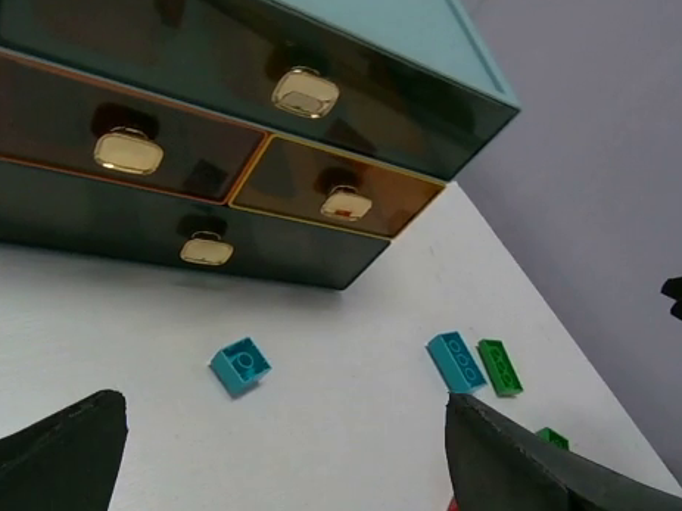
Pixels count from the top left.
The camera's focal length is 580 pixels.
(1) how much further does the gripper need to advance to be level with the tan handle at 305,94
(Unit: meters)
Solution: 0.251 m from the fingertips.
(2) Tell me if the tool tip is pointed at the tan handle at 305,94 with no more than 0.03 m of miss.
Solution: No.
